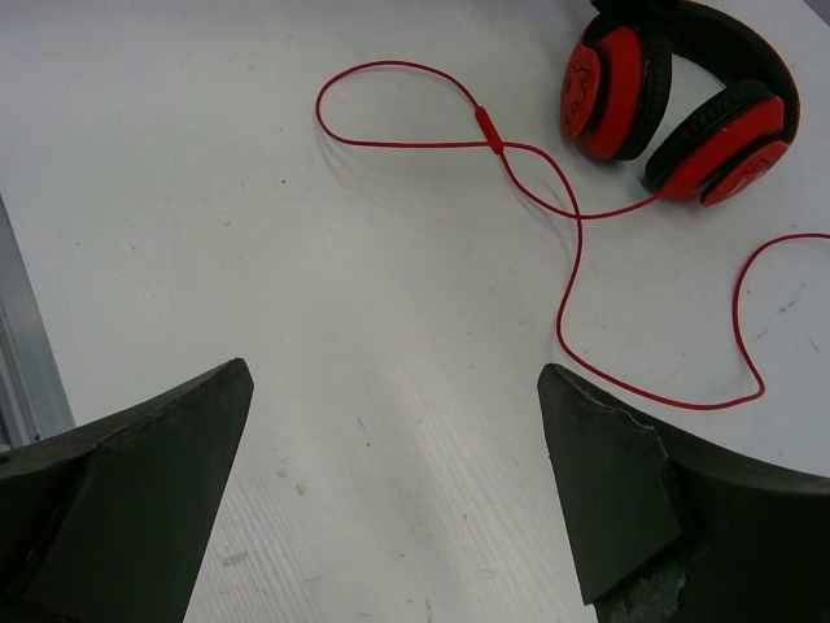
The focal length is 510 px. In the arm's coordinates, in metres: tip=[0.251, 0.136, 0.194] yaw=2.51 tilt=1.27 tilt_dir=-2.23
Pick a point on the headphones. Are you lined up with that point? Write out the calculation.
Headphones: at (730, 142)
Going straight down, the gripper lands at: (382, 453)
Gap right in the image ≈ 0.215 m
Gap up in the image ≈ 0.184 m
Image right, in the arm's axes = (cos(yaw), sin(yaw)) = (cos(2.51), sin(2.51)) = (-0.807, 0.590)
Image up, in the arm's axes = (-sin(yaw), cos(yaw)) = (-0.590, -0.807)
Move = gap right × image right + gap up × image up = 0.215 × (-0.807, 0.590) + 0.184 × (-0.590, -0.807) = (-0.282, -0.022) m
New position = tip + move = (0.251, 0.136) + (-0.282, -0.022) = (-0.031, 0.114) m
Length of the move = √((-0.282)² + (-0.022)²) = 0.283 m
Lined up (within 0.02 m)? 0.283 ≥ 0.02, so no
